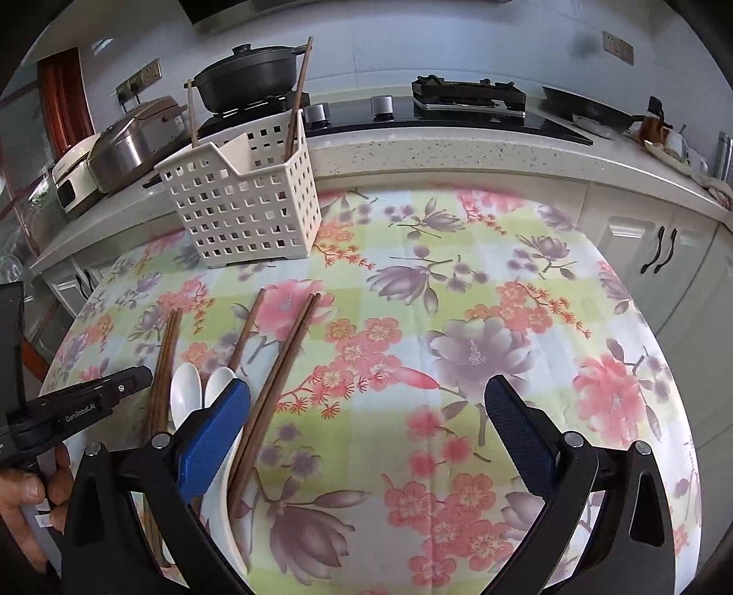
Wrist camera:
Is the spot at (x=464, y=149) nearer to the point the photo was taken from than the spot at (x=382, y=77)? yes
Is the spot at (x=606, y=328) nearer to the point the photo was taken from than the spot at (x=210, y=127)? yes
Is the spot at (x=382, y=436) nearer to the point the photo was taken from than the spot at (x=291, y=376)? yes
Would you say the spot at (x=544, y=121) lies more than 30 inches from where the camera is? no
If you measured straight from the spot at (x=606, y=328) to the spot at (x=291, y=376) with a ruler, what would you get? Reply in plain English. 10.7 inches
